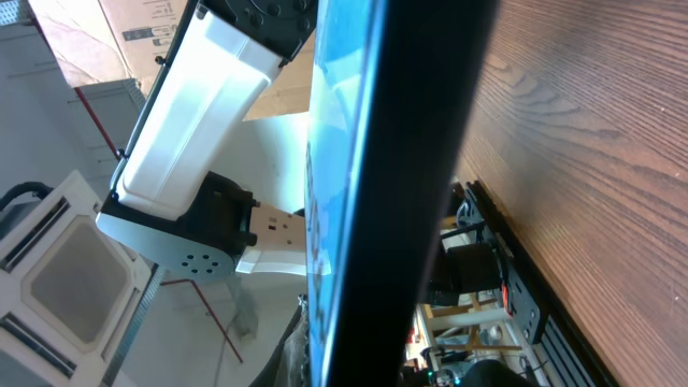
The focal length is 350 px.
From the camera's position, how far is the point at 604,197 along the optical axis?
287mm

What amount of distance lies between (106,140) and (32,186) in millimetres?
1160

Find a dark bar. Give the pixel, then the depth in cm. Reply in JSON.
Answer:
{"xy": [398, 194], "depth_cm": 3.7}

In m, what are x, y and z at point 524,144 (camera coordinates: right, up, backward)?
(0.217, 0.056, -0.410)

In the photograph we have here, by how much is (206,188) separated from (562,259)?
368mm

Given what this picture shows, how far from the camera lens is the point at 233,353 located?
4.308 m

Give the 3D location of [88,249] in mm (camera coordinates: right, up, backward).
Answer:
(-1502, -345, -2059)

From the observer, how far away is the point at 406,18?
0.105 feet

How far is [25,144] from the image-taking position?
2495 millimetres

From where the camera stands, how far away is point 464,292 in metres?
0.438

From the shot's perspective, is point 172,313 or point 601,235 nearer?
point 601,235

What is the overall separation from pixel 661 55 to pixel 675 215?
0.338 feet

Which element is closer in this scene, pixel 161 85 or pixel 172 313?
pixel 161 85

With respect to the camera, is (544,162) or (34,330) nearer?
(544,162)

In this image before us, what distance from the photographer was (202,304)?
12.788 feet

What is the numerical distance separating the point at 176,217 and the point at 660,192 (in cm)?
36.8

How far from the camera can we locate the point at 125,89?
298.8 centimetres

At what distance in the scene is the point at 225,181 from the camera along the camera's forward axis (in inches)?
13.61
